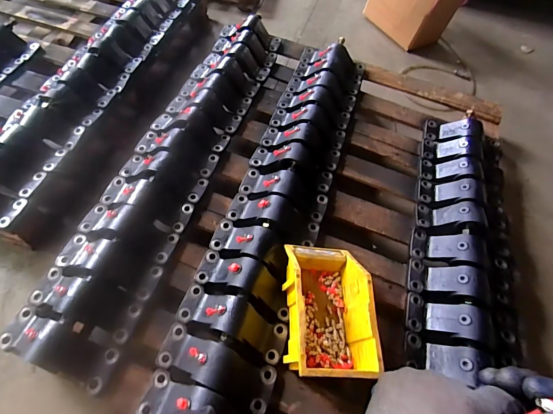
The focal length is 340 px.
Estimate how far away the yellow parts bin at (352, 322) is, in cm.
67.1
